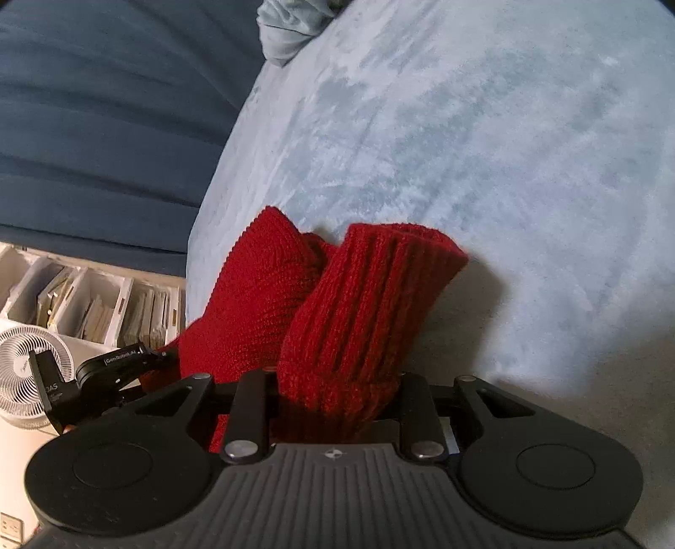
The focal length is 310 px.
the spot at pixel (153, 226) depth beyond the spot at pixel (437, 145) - 96.9 centimetres
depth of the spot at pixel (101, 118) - 83.4 centimetres
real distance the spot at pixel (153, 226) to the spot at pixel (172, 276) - 26.0 centimetres
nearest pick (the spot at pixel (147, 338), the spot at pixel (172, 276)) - the spot at pixel (147, 338)
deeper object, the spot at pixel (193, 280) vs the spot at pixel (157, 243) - the spot at pixel (157, 243)
